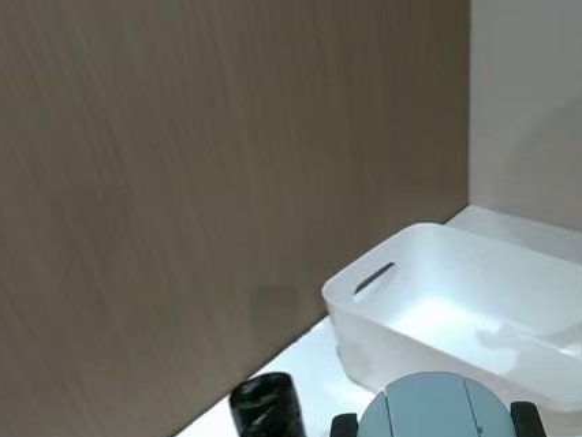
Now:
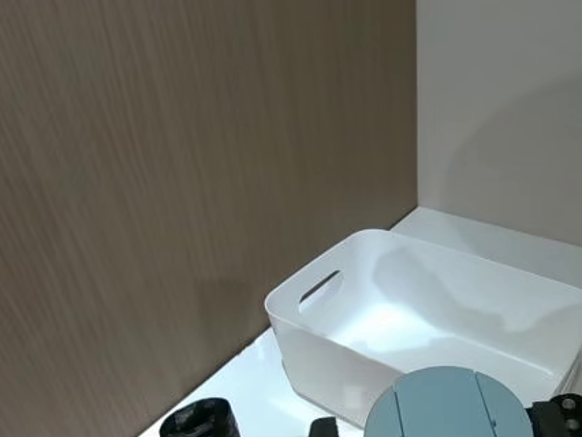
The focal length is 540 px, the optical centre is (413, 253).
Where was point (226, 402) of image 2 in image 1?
[288, 376]
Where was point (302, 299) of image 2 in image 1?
[358, 289]
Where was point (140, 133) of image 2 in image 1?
[212, 127]
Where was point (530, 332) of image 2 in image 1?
[581, 326]
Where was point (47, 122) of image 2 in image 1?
[133, 116]
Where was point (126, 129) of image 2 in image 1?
[201, 123]
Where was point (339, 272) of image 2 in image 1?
[393, 264]
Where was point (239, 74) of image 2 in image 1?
[303, 72]
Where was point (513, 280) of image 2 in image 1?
[564, 274]
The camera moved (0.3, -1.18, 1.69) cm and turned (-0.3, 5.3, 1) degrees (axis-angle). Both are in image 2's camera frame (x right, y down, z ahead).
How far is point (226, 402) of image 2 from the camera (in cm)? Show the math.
Same point in image 1: (288, 376)
Lens distortion: small
With the camera's turn undone = (288, 376) rotated by (0.3, -5.3, -1) degrees = (236, 379)
Shift in y = 379 - 402 = -23 px
Pixels from centre = 379 - 253 = 126 px
Depth = (focal length * move down - pixels from centre * move ahead) / shift = (540 * (-1.18) - 126 * 1.69) / (-23) = (-637.2 - 212.94) / (-23) = -850.14 / (-23) = 37.0 cm
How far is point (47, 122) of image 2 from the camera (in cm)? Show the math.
Same point in image 1: (133, 116)
Lens distortion: too large to triangulate
Depth by eye ≈ 40.1 cm
